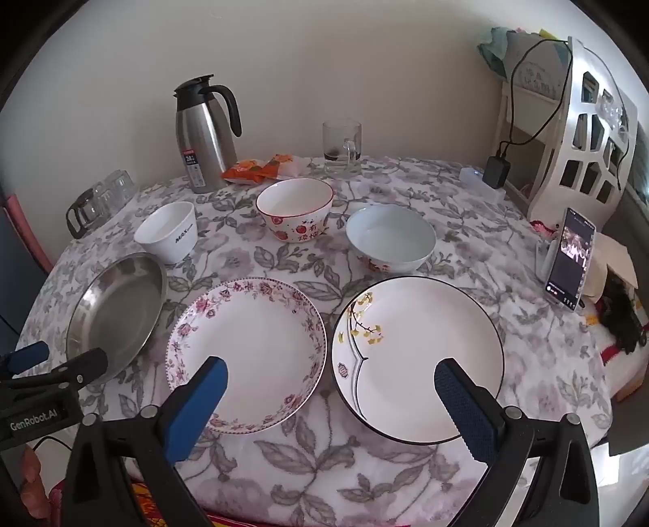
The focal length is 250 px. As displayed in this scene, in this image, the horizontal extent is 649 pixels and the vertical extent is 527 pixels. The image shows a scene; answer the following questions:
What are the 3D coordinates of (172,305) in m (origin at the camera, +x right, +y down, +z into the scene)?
(-0.223, 0.027, 0.306)

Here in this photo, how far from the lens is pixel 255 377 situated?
240mm

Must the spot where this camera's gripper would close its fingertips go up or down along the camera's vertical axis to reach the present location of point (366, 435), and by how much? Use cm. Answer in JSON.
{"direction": "down", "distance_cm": 10.3}

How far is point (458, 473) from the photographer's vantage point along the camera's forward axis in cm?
16.3

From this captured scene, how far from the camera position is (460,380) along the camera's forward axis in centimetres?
7.9

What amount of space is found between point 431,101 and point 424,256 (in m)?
0.500

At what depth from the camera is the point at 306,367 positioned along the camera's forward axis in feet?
0.787

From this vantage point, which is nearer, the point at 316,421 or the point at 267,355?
the point at 316,421

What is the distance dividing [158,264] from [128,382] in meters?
0.178

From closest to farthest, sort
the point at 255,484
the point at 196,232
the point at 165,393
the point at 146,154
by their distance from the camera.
the point at 255,484 < the point at 165,393 < the point at 196,232 < the point at 146,154

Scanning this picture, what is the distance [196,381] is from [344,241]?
314 mm

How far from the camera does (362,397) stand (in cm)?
21.7

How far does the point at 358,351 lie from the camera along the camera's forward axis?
250 mm

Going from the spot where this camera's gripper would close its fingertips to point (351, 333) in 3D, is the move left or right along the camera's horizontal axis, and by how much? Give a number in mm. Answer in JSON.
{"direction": "right", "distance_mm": 23}

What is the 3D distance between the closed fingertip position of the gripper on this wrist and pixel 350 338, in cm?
12.8

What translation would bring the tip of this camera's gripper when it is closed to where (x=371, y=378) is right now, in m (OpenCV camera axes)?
(0.042, 0.056, 0.107)

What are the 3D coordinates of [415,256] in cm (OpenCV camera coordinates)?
(11.2, -3.8, 30.8)

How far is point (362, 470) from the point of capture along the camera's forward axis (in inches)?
7.04

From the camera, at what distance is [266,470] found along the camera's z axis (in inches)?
7.05

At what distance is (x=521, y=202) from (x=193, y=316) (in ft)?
2.289

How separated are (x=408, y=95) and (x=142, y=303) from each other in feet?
2.365

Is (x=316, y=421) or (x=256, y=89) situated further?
(x=256, y=89)

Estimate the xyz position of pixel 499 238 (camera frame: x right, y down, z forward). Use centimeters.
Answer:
(30.5, -8.4, 36.4)

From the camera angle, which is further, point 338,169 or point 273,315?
point 338,169

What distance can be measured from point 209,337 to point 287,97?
569 mm

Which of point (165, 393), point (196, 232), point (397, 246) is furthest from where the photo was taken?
point (196, 232)

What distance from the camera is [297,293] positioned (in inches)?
10.84
